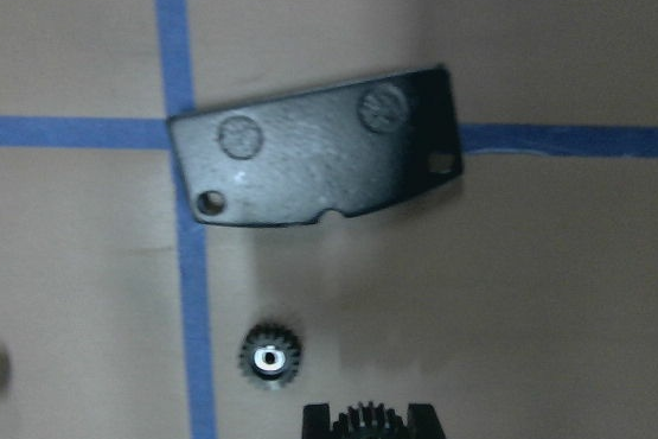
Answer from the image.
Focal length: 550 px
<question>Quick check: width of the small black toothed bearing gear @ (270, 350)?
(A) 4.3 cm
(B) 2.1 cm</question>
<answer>B</answer>
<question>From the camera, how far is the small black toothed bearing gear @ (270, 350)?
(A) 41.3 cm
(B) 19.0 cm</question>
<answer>B</answer>
